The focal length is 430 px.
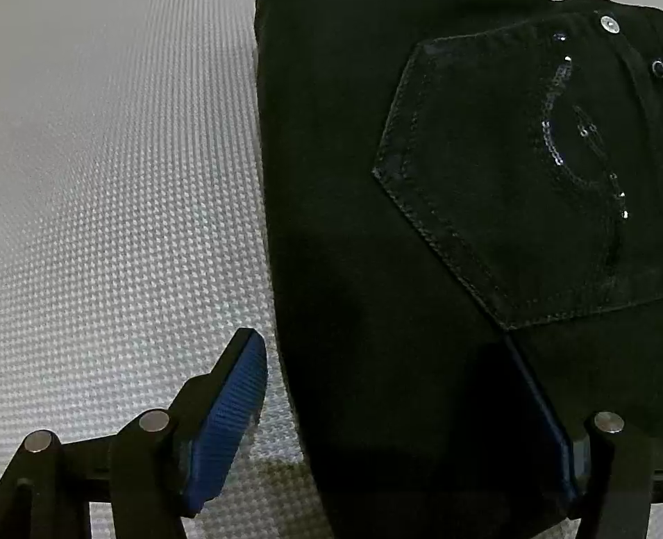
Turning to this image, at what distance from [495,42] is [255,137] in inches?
4.25

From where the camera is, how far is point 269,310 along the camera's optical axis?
0.15 metres

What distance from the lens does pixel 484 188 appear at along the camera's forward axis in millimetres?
126

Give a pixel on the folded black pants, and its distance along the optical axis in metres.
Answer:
[482, 205], 0.124 metres

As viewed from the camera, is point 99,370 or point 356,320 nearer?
point 356,320

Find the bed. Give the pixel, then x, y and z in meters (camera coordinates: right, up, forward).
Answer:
[30, 170], at (-0.150, 0.043, 0.170)

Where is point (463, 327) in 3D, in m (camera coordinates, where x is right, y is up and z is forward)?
(0.036, -0.017, 0.115)

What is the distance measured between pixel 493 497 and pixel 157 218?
153mm

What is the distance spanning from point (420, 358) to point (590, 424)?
2.02 inches

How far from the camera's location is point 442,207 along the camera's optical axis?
0.407 feet

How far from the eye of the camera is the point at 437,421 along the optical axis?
0.356ft

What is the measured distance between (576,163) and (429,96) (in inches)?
2.24

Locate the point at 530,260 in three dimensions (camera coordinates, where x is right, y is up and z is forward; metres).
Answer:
(0.060, 0.002, 0.120)

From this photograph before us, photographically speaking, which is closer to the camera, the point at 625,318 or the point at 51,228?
the point at 625,318

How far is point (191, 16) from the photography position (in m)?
0.22

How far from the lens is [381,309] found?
0.383 feet

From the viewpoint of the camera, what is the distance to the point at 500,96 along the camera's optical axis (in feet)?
0.43

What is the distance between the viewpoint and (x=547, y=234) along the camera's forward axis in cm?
12.2
